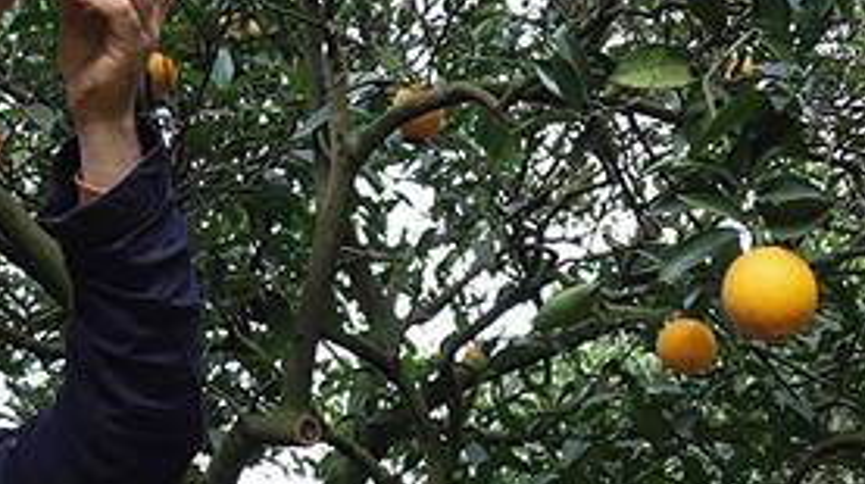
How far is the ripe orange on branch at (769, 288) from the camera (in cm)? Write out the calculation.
Edges: (719, 293), (818, 293)
True size ~ 10.4 cm
Size in pixels = 818 - 719 = 99 px
Focal length ~ 2020 px
Distance = focal length * true size / size in pixels = 2020 * 10.4 / 99 = 212.2 cm
